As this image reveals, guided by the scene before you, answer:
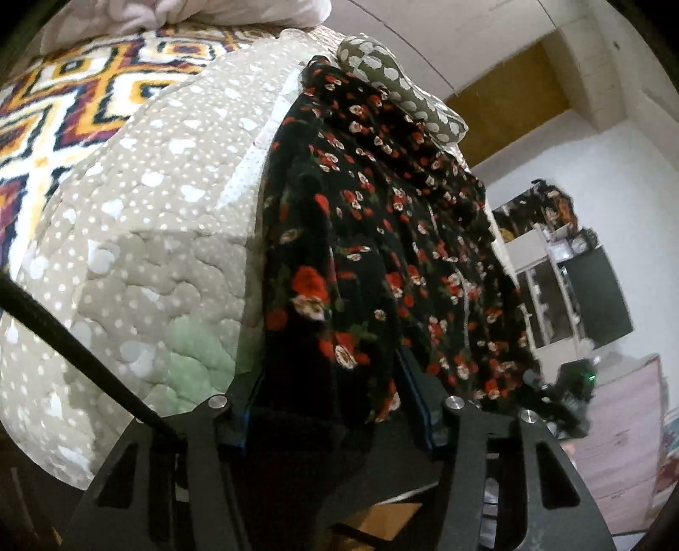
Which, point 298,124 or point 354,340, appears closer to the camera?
point 354,340

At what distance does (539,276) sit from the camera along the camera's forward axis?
60.40 inches

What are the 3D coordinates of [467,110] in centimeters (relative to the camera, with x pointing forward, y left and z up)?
(216.3, -145.0, 193.6)

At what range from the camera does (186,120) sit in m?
0.138

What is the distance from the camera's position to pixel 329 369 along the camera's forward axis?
0.101m

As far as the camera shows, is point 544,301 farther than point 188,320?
Yes

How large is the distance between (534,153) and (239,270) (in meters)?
3.578

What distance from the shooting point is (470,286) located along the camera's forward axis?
0.277m

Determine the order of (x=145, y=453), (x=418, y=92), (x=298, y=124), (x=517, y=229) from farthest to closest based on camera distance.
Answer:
(x=517, y=229), (x=418, y=92), (x=298, y=124), (x=145, y=453)

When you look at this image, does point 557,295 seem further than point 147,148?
Yes

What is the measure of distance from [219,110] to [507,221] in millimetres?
2684

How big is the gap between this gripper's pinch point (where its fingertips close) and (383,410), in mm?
48

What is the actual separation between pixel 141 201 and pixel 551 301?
208.4cm

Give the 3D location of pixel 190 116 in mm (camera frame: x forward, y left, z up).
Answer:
(141, 109, 125)

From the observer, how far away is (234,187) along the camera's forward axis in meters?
0.146

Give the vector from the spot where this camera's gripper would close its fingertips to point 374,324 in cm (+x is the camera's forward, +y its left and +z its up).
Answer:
(2.0, -2.2, 1.2)

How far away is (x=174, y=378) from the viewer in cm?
8.4

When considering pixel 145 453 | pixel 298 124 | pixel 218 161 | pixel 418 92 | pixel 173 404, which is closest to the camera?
pixel 145 453

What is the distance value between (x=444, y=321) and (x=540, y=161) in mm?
3300

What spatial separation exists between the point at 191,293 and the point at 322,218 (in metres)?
0.069

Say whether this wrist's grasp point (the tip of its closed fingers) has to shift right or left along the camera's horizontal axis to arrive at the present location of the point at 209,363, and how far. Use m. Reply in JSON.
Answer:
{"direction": "left", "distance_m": 0.054}

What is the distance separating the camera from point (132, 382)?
2.80 inches

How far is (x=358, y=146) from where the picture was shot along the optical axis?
27.1 cm

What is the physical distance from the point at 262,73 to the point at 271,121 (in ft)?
0.375

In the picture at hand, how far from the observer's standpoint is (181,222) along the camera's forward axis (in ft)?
0.371

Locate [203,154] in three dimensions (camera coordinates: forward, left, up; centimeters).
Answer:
(13.9, 8.7, 8.5)

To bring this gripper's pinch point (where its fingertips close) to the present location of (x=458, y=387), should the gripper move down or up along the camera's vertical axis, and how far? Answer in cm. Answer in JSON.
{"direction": "down", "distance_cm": 5.0}
